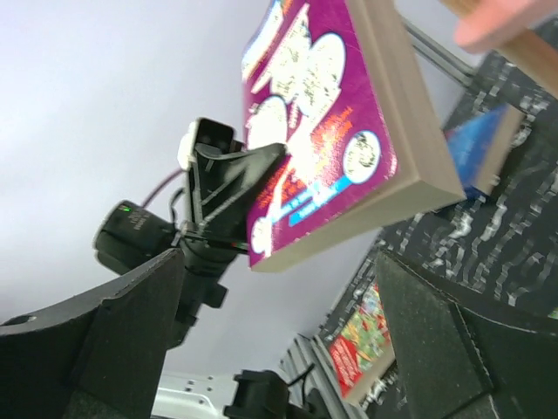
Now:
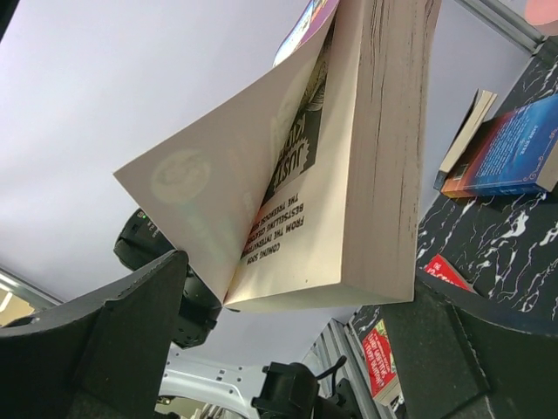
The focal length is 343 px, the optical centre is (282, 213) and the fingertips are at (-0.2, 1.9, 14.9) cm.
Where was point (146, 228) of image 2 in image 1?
[128, 220]
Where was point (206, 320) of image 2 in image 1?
[186, 317]
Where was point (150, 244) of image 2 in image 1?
[133, 237]
